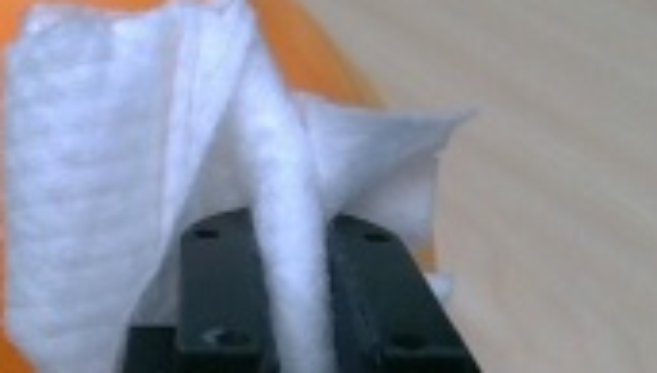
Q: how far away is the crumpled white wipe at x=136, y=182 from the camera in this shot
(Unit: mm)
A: Depth: 91 mm.
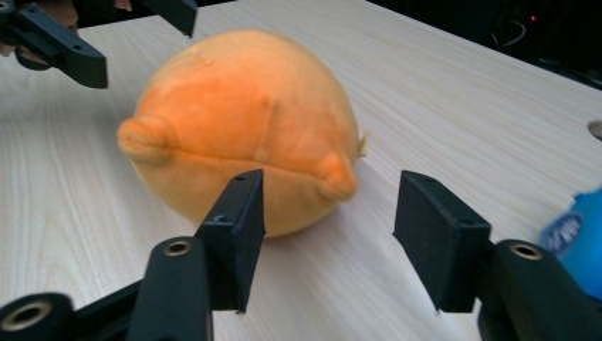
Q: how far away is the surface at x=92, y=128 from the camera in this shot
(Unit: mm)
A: Depth: 282 mm.
